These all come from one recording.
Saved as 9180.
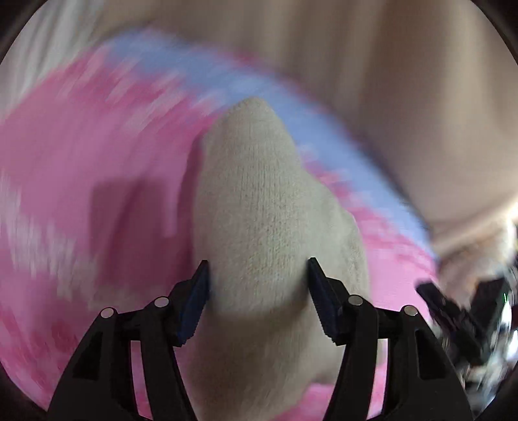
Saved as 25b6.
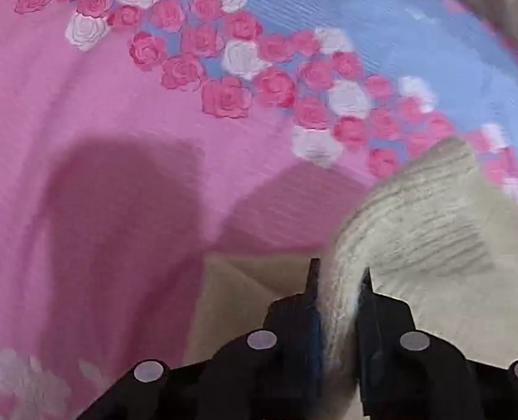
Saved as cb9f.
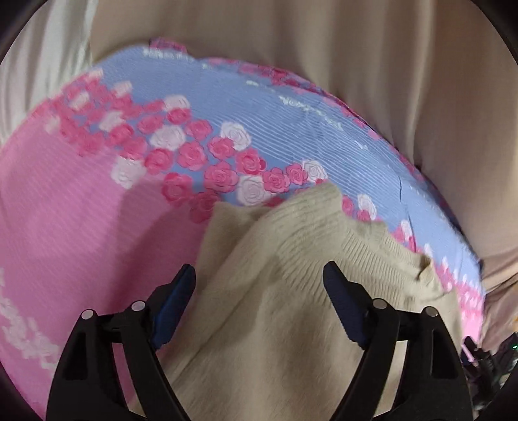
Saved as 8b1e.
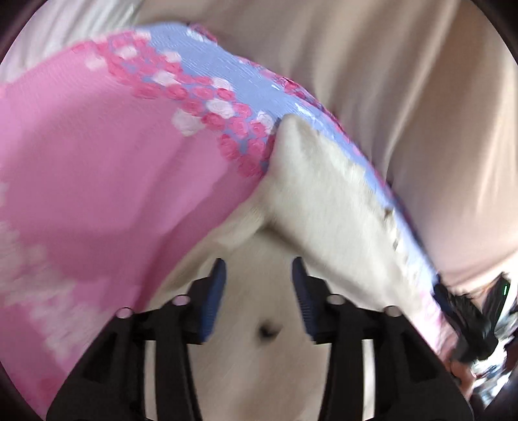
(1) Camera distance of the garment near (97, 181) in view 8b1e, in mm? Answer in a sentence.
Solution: The camera is 114 mm from the garment near (97, 181) in view 8b1e.
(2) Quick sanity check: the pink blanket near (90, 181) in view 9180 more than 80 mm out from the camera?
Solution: yep
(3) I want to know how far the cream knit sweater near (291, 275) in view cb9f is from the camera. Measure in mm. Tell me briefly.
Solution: 147 mm.
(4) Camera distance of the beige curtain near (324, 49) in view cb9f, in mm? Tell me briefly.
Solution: Approximately 261 mm.
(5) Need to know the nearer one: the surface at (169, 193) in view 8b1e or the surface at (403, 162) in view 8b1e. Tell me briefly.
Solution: the surface at (169, 193) in view 8b1e
